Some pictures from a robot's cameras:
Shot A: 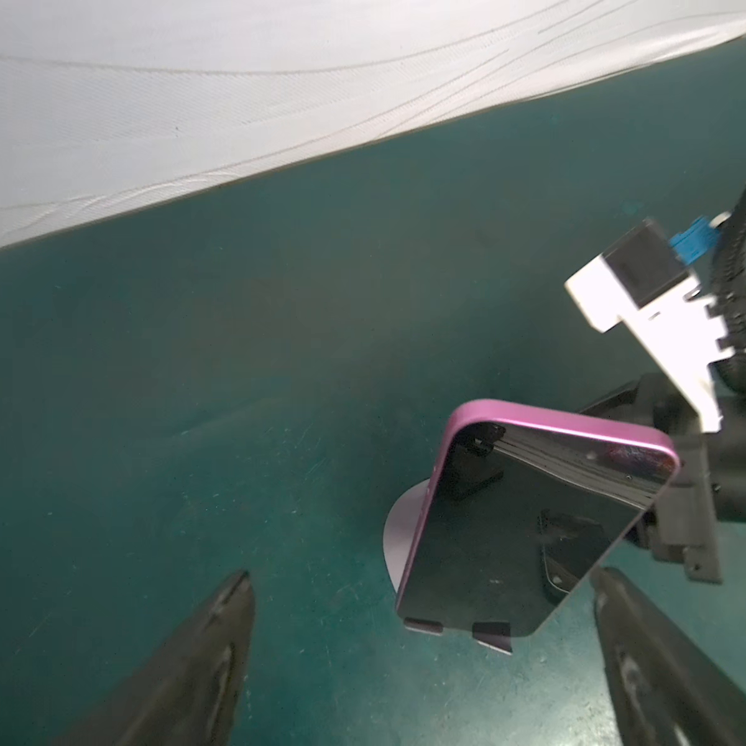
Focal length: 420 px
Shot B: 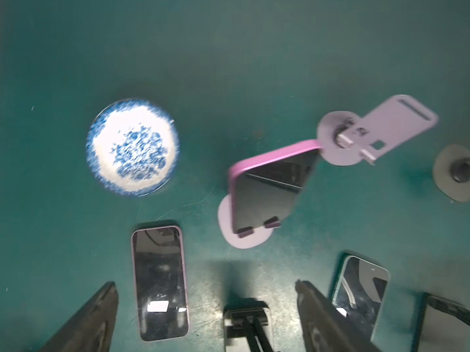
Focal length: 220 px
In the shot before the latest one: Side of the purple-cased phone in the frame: right.
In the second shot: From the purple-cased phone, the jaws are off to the right as seen in the photo.
